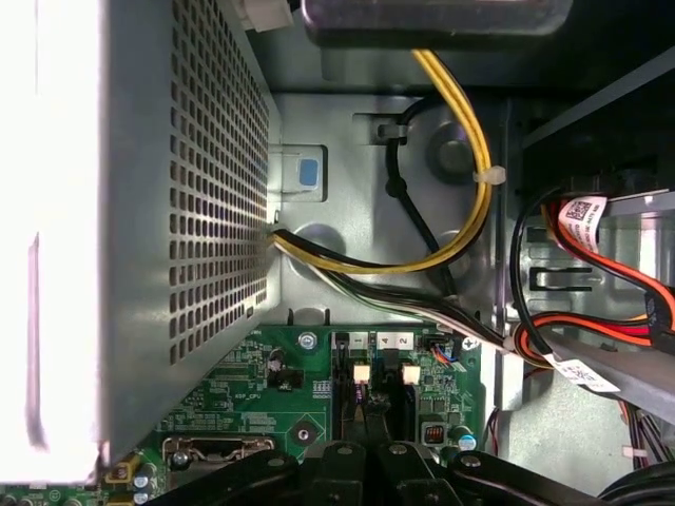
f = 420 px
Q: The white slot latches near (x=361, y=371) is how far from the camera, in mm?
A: approximately 183 mm
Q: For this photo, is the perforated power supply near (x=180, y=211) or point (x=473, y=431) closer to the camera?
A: the perforated power supply near (x=180, y=211)
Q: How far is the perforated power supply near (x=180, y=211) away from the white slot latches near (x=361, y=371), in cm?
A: approximately 13.3 cm
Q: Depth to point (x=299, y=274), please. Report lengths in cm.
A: approximately 19.8 cm
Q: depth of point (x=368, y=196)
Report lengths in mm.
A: approximately 198 mm
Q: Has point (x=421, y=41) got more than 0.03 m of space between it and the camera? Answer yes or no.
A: yes
